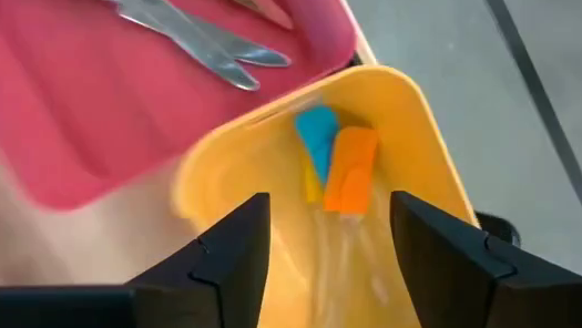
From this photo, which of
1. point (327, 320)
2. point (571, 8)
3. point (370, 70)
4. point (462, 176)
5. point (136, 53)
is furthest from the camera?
point (571, 8)

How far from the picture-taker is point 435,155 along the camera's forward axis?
8.10 inches

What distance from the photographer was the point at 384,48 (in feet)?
4.191

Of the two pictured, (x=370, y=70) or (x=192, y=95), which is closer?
(x=370, y=70)

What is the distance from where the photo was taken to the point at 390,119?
226 mm

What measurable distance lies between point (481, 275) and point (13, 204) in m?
0.253

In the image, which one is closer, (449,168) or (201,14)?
(449,168)

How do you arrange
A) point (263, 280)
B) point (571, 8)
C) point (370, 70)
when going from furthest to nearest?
1. point (571, 8)
2. point (370, 70)
3. point (263, 280)

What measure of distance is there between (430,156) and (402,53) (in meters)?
1.204

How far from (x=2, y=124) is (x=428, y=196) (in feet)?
0.780

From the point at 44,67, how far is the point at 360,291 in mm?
259

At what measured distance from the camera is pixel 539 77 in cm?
143.7

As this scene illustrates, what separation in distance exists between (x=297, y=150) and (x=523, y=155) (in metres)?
1.499

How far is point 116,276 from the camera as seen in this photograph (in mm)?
234

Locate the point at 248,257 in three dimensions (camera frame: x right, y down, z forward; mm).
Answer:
(-9, 19, 76)

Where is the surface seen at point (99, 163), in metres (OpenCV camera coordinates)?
(-0.121, -0.001, 0.231)

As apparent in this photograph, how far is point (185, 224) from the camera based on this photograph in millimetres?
244

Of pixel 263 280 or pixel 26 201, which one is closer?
pixel 263 280

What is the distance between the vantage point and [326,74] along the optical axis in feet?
0.695

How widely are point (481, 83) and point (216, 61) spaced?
1.407 meters

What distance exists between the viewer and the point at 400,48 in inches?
50.89

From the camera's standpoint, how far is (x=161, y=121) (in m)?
0.240

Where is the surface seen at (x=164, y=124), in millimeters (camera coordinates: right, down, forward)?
(-83, -26, 240)
